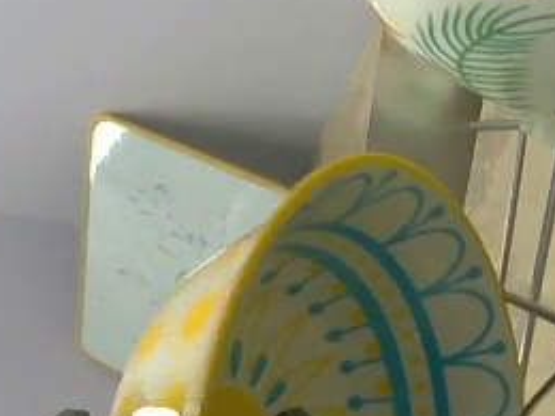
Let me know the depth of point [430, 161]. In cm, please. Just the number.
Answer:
23.6
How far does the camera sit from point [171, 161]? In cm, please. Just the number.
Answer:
73.8
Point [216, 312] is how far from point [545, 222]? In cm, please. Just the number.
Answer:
18.5
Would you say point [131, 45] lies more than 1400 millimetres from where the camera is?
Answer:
no
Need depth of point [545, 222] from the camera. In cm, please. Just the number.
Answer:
29.1
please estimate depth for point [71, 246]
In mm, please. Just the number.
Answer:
954
